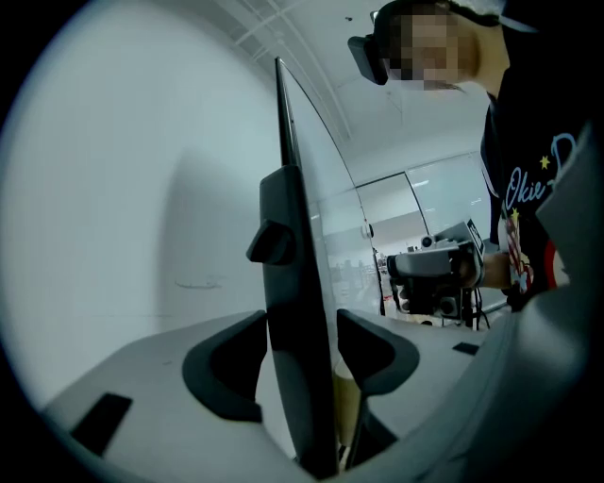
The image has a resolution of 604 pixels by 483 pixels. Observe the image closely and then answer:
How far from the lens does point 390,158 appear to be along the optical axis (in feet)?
5.77

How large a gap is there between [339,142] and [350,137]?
0.720 feet

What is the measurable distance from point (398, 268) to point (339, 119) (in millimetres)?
2431

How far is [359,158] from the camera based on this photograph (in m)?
1.99

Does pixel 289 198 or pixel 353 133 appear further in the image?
pixel 353 133

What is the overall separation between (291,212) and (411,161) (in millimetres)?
2429

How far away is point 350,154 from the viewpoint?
2051mm

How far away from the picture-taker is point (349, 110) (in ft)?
5.34

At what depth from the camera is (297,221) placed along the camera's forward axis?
0.319 feet

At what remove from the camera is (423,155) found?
1485 millimetres

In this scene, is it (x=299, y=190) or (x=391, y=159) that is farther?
(x=391, y=159)

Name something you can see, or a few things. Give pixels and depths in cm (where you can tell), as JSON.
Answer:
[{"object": "knob", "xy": [271, 244], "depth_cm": 9.4}, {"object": "whiteboard", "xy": [124, 190]}]

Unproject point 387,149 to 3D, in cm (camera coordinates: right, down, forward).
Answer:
(130.4, -138.9, 177.4)

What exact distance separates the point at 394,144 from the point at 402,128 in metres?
0.35

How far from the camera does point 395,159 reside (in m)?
1.71

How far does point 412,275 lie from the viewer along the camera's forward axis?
116mm

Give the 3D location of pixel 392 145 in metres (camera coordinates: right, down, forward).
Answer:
(1.378, -1.448, 1.734)
